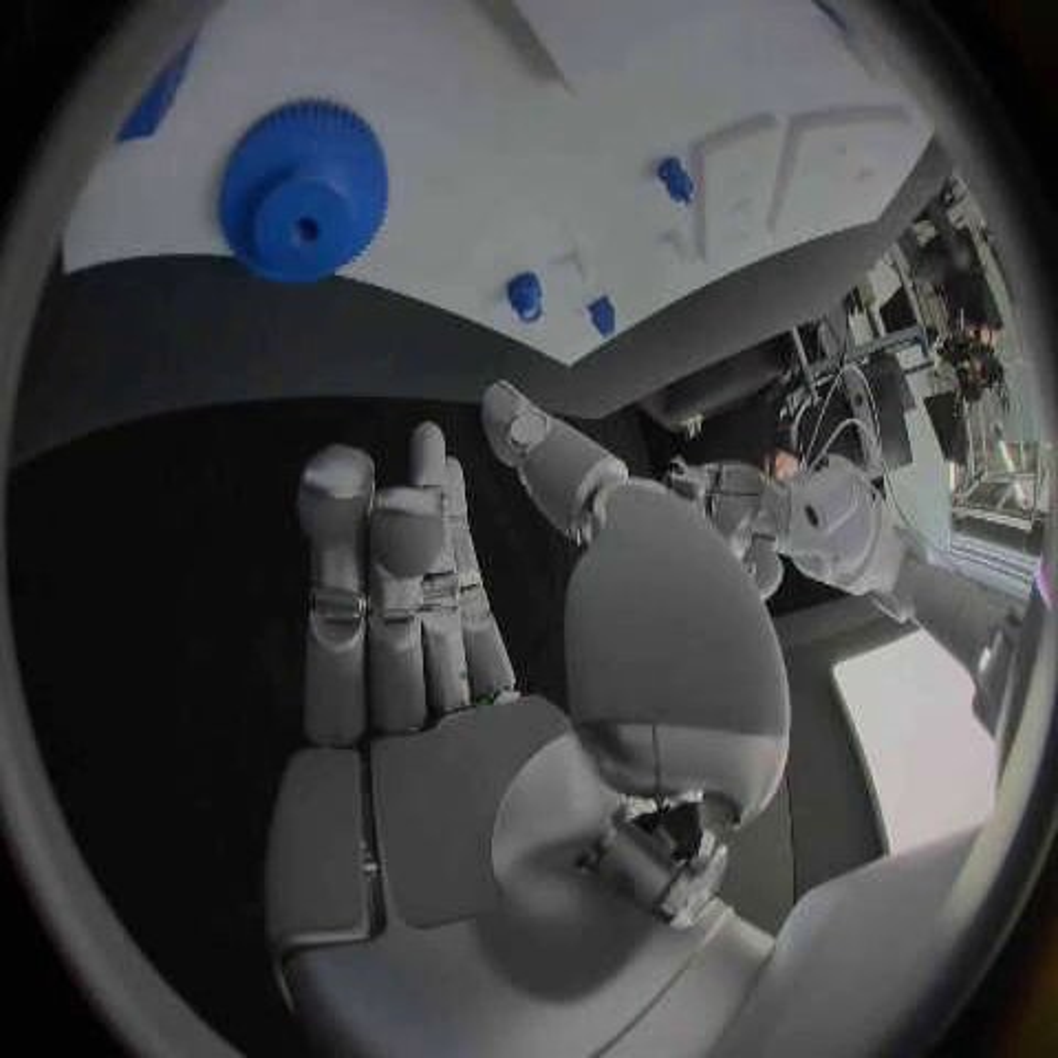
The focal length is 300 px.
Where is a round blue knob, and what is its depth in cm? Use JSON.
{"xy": [523, 292], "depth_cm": 16.0}
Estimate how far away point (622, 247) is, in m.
0.158
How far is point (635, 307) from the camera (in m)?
0.241
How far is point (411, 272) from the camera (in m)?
0.128
